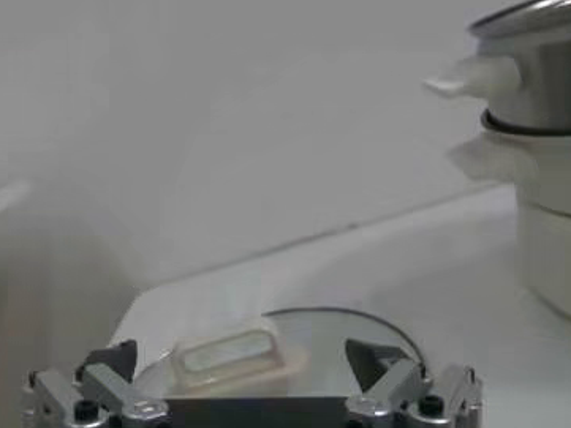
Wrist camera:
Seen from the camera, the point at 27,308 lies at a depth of 75.8 centimeters.
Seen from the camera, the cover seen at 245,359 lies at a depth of 39.1 centimeters.
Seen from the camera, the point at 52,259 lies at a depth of 73.8 centimeters.
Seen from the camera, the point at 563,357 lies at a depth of 36.8 centimeters.
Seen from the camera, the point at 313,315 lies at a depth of 52.0 centimeters.
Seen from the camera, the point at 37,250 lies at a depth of 73.3 centimeters.
